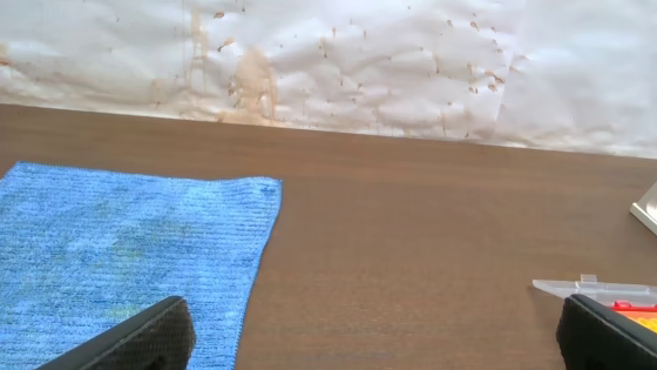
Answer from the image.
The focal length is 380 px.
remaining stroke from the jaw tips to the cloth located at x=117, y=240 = 19.6 centimetres
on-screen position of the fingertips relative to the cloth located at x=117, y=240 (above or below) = below
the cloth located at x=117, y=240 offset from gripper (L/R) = 23.9 centimetres to the left
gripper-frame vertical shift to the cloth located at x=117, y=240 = 12.9 centimetres down
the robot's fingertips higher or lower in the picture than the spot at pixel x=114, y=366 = higher
